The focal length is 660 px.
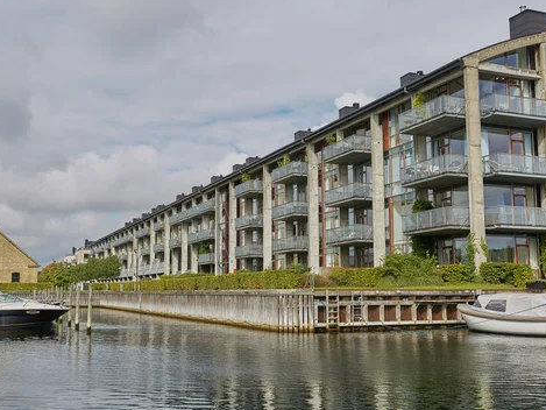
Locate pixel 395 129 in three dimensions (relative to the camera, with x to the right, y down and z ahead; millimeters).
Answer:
(8353, -5130, 45153)

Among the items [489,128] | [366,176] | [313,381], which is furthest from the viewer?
[366,176]

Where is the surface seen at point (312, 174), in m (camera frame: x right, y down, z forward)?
(3.32, -2.58, 55.32)

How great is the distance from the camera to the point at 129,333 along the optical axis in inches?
1345

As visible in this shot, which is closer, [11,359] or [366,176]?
[11,359]

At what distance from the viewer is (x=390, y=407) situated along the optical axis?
523 inches

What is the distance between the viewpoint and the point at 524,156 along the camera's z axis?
3861cm

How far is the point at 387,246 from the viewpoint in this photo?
4487 centimetres

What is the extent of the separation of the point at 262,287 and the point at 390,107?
15537 mm

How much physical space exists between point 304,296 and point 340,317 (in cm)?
221

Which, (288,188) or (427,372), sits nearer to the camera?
(427,372)

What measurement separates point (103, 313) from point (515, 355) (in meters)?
44.5

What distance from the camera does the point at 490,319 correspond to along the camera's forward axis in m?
29.5

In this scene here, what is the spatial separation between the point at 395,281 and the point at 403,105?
524 inches

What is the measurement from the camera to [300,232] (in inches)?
2325

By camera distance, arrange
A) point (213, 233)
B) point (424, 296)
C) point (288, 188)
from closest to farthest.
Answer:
point (424, 296) < point (288, 188) < point (213, 233)

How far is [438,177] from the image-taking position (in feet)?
125

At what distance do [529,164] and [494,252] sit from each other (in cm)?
550

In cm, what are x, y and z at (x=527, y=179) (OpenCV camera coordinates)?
(1524, -149, 3951)

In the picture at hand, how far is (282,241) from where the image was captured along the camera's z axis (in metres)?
58.0

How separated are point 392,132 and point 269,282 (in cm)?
1439

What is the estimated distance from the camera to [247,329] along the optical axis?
112 feet

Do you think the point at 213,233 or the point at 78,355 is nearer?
the point at 78,355
